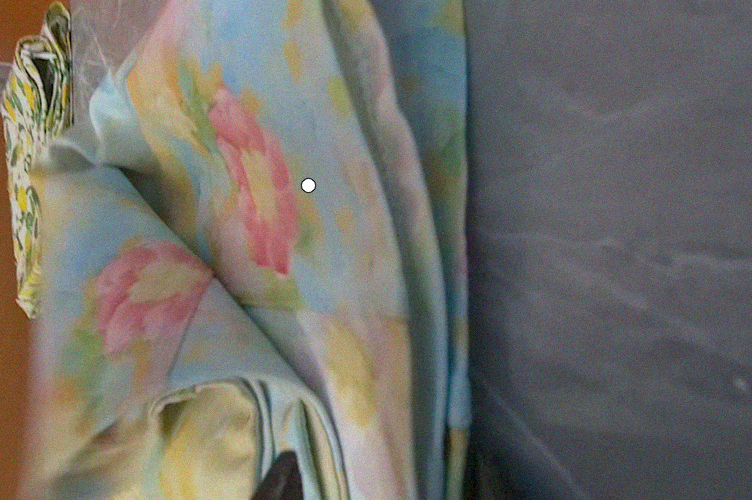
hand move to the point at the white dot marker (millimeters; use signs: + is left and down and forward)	(19, -37, 42)
